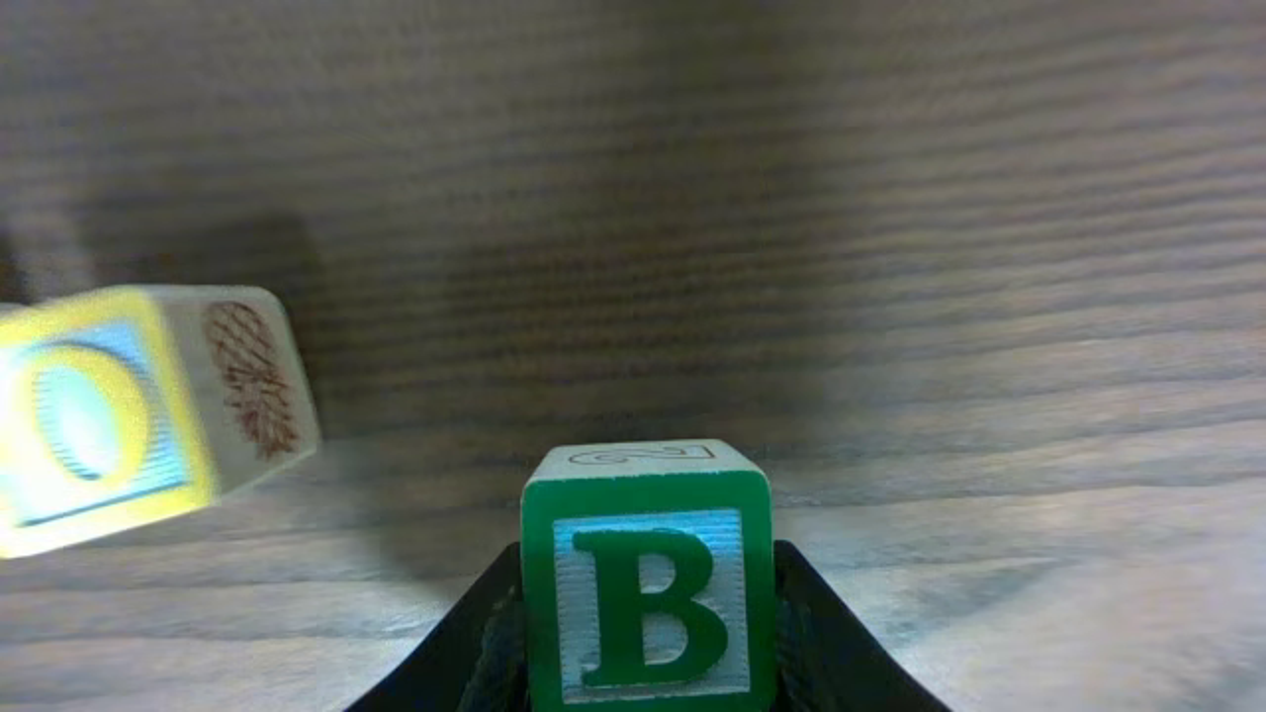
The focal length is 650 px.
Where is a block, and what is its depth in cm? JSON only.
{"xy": [647, 513], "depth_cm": 7.6}
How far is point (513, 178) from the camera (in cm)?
10.9
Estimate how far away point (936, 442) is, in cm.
11.6
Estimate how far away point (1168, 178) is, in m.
0.113
